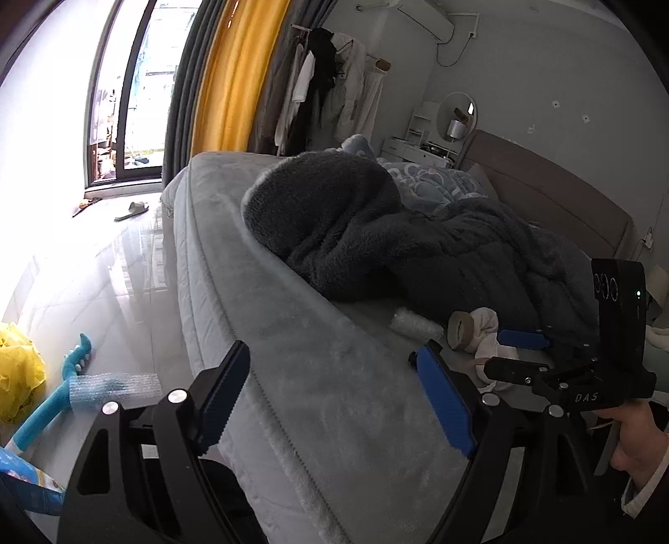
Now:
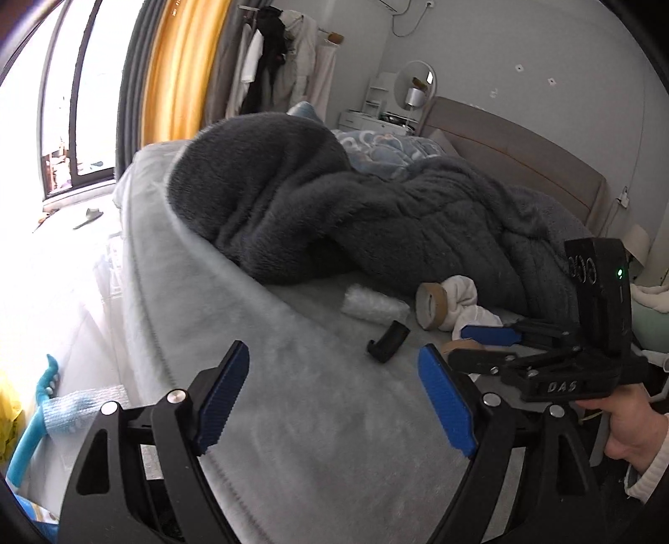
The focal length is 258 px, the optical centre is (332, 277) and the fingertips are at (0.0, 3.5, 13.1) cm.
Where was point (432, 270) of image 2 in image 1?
[464, 301]
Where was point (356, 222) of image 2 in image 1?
[409, 257]
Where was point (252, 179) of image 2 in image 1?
[327, 211]
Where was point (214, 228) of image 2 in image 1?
[287, 247]
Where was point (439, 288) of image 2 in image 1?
[468, 316]
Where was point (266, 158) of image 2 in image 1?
[339, 195]
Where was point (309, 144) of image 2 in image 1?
[372, 185]
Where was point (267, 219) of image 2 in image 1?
[340, 248]
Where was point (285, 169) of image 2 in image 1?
[354, 206]
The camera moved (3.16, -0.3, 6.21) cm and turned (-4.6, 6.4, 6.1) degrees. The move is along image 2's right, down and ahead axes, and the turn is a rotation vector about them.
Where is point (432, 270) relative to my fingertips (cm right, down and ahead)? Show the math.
Match in image 1: (464, 301)
Lens distortion: too large to triangulate
Depth ≈ 29.6 cm
Right of the camera ≈ 12.1 cm
Down from the camera ≈ -0.9 cm
Offset = (right, down, depth) - fingertips = (12.1, -0.9, 29.6) - (0.0, 3.5, 13.1) = (12.1, -4.4, 16.5) cm
Between the fingers? no
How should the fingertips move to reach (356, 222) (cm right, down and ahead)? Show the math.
Match in image 1: (409, 257)
Lens distortion: too large to triangulate
Depth ≈ 24.3 cm
Right of the camera = (x - centre x) × depth / focal length = (356 - 332) × 24.3 / 258 = 2.3 cm
Down from the camera = (y - centre y) × depth / focal length = (222 - 277) × 24.3 / 258 = -5.2 cm
Offset = (right, down, depth) - fingertips = (2.3, -5.2, 24.3) - (0.0, 3.5, 13.1) = (2.3, -8.7, 11.2) cm
Between the fingers? no
